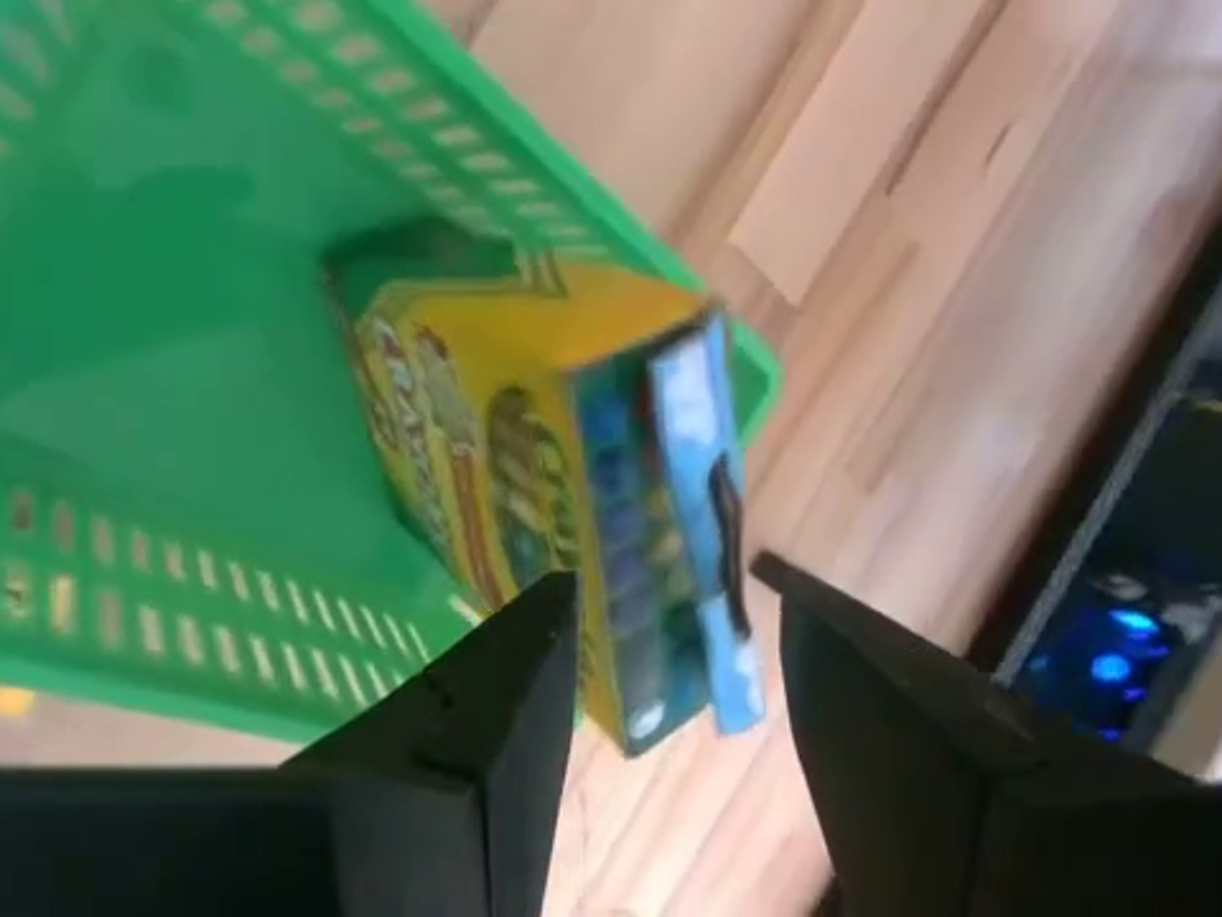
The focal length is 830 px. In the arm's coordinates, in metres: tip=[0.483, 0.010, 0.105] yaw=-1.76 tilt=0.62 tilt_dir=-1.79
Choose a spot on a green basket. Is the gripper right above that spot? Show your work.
Green basket: pixel (110, 536)
Going straight down, the gripper lands at: (640, 564)
Error right in the picture ~ -0.061 m
Error up in the picture ~ -0.015 m (measured parallel to the ground, though from here the point appears above the landing spot)
Picture right, in the arm's axes = (cos(yaw), sin(yaw)) = (cos(-1.76), sin(-1.76)) = (-0.188, -0.982)
Picture up, in the arm's axes = (-sin(yaw), cos(yaw)) = (0.982, -0.188)
Move = error right * picture right + error up * picture up = -0.061 * (-0.188, -0.982) + (-0.015) * (0.982, -0.188) = (-0.003, 0.063) m
Target = tip + move = (0.483, 0.010) + (-0.003, 0.063) = (0.480, 0.073) m
Length of the move = sqrt((-0.003)**2 + 0.063**2) = 0.063 m
Lined up (within 0.02 m)? 0.063 >= 0.02, so no
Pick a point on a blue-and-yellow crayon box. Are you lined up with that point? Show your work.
Blue-and-yellow crayon box: pixel (535, 357)
Going straight down, the gripper lands at: (640, 564)
Error right in the picture ~ -0.010 m
Error up in the picture ~ 0.030 m
Picture right, in the arm's axes = (cos(yaw), sin(yaw)) = (cos(-1.76), sin(-1.76)) = (-0.188, -0.982)
Picture up, in the arm's axes = (-sin(yaw), cos(yaw)) = (0.982, -0.188)
Move = error right * picture right + error up * picture up = -0.010 * (-0.188, -0.982) + 0.030 * (0.982, -0.188) = (0.031, 0.004) m
Target = tip + move = (0.483, 0.010) + (0.031, 0.004) = (0.514, 0.014) m
Length of the move = sqrt(0.031**2 + 0.004**2) = 0.031 m
Lined up (within 0.02 m)? 0.031 >= 0.02, so no
